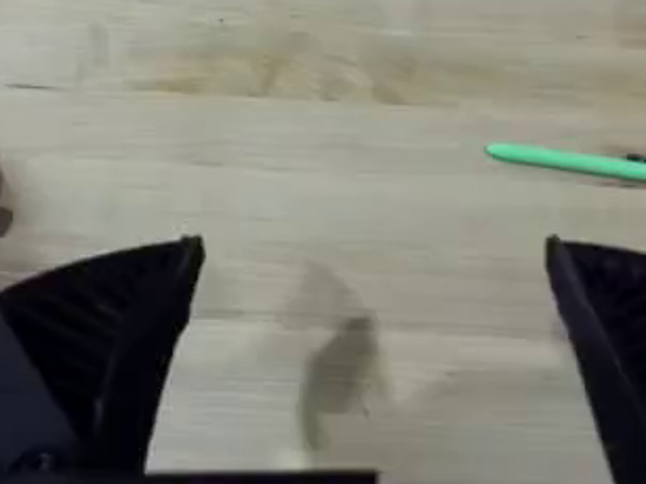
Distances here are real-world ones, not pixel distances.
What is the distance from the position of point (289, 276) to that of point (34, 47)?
0.22 metres

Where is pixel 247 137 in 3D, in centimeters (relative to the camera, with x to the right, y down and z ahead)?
(-4.5, -6.3, 46.5)

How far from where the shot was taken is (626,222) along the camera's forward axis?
437mm

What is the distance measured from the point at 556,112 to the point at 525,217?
2.73 inches

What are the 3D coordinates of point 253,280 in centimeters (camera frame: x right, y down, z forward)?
(-3.9, 2.2, 44.6)

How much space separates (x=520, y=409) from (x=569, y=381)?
0.03 m

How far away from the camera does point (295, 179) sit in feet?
1.50

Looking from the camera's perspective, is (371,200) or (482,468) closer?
(482,468)

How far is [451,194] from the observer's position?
0.45 metres

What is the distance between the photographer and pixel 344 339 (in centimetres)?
43.5

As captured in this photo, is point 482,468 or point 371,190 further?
point 371,190

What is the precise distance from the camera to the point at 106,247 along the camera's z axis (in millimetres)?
456

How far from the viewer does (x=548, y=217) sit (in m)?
0.44

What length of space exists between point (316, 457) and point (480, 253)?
5.68 inches

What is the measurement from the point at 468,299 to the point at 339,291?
0.239ft

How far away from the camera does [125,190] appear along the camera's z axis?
46.4cm

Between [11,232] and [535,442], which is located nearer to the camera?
[535,442]

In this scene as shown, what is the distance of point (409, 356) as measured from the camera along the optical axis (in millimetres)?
430

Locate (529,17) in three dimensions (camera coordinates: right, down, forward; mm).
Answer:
(130, -141, 469)

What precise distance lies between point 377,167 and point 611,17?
177 millimetres

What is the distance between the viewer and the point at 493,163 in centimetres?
45.0
